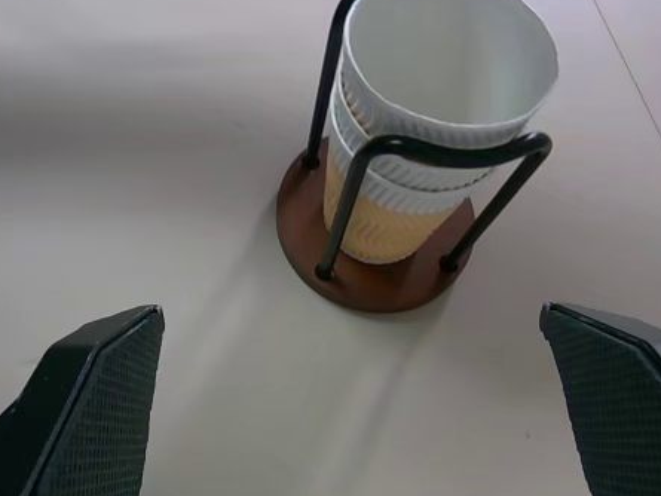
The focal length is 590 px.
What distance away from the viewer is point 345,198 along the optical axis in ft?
0.75

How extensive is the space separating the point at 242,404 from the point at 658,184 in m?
0.28

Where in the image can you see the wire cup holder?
(378, 272)

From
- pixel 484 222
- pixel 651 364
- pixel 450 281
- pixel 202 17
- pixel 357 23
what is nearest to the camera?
pixel 651 364

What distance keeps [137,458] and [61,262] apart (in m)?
0.23

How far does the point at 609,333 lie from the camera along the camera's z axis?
0.286ft

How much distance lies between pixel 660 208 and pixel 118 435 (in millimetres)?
361

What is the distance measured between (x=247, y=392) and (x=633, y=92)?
1.032ft

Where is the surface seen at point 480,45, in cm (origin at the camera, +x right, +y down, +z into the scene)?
(5.9, -8.0, 23.7)

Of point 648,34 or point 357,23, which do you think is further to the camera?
point 648,34

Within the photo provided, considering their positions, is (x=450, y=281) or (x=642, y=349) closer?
(x=642, y=349)

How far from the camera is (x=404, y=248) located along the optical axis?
0.27 m

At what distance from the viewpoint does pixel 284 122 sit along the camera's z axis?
1.115ft

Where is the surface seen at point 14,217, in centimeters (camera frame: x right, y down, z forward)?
(-16.2, -1.6, 29.1)

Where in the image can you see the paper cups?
(431, 113)

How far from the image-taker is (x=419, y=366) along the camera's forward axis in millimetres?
292

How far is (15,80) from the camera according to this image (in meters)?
0.32

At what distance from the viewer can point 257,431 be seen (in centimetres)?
26.8

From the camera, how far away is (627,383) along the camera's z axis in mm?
81
